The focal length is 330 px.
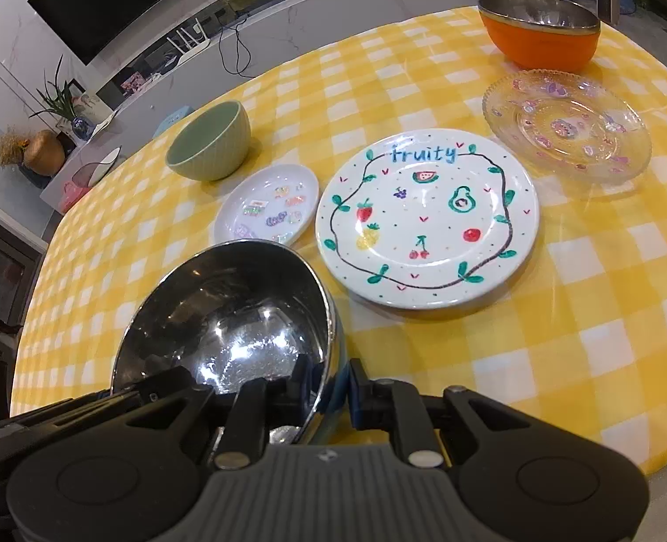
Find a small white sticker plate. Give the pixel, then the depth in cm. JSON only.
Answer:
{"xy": [269, 206], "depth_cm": 27.7}

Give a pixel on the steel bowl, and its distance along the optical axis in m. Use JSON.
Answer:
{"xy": [229, 316], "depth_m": 0.183}

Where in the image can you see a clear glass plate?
(568, 122)

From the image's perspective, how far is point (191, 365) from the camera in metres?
0.176

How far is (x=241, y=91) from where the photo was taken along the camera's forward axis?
45.7cm

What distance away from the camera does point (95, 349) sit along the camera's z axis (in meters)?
0.298

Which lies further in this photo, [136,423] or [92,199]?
[92,199]

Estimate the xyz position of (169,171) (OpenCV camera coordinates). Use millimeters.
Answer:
(-232, -144, 414)

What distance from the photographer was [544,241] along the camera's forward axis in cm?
17.5

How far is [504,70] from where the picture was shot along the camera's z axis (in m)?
0.266

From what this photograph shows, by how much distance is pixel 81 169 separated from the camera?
1271 mm

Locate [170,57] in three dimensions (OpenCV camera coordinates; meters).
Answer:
(-0.922, -1.236, 1.434)

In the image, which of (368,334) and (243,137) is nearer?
(368,334)

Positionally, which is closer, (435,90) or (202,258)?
(202,258)

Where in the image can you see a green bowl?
(212, 140)

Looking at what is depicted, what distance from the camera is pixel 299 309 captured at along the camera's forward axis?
0.550 feet

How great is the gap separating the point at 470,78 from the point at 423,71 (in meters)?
0.057

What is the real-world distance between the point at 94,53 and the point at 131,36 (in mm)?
251

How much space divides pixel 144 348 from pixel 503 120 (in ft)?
1.009

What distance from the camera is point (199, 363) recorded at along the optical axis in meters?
0.178

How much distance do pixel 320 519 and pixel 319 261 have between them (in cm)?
19.6

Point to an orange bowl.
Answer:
(541, 31)
